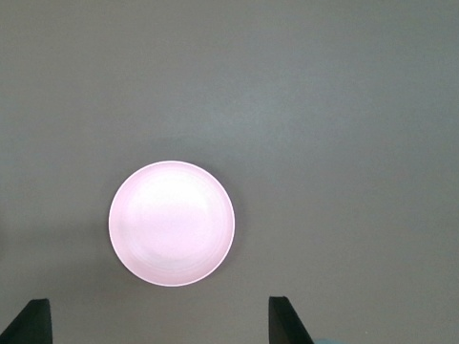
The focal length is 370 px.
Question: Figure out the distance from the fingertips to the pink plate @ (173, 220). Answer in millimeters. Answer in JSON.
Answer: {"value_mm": 432}

